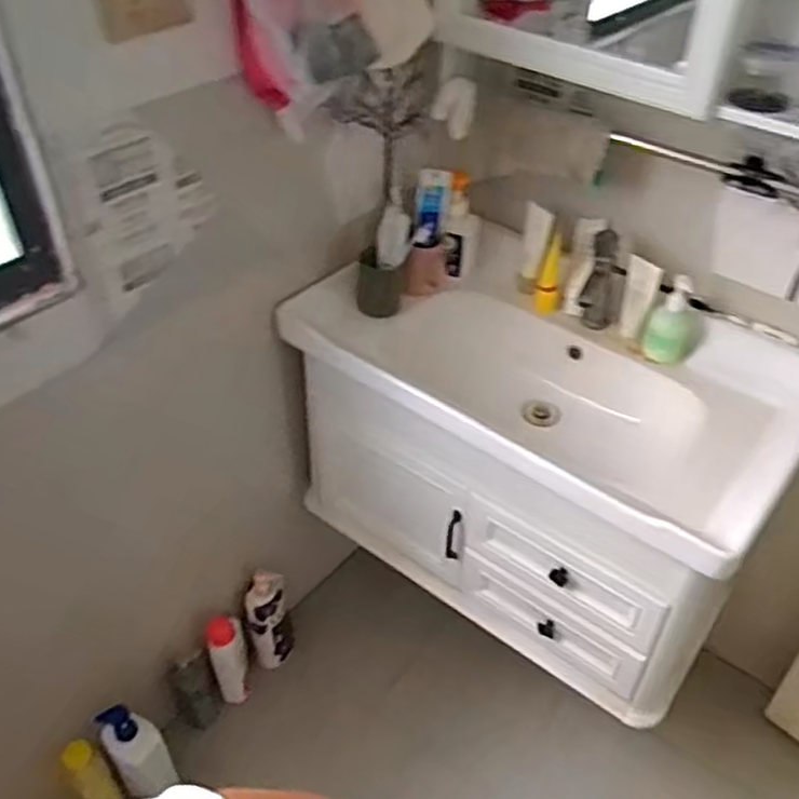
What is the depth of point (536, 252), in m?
1.396
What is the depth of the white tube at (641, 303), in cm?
133.6
